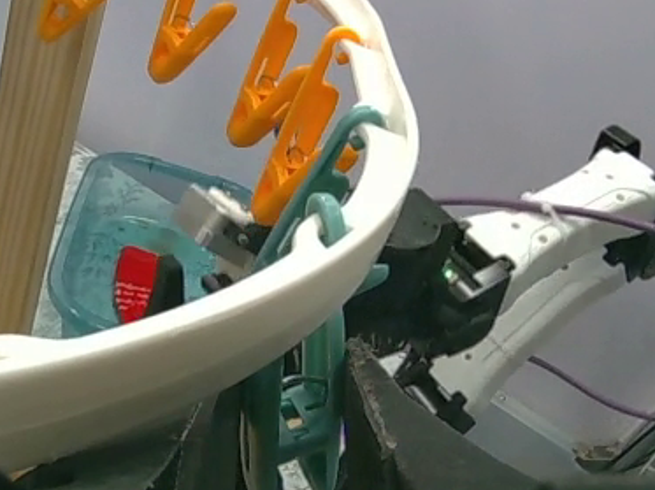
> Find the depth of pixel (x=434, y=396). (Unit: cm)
62.0 centimetres
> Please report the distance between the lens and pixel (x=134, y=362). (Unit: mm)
90 millimetres
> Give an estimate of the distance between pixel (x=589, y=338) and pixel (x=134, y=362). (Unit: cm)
87.2 centimetres
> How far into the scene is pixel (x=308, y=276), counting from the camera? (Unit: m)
0.113 metres
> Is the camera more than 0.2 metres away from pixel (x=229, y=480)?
No
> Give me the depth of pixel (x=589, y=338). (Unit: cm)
88.0 centimetres
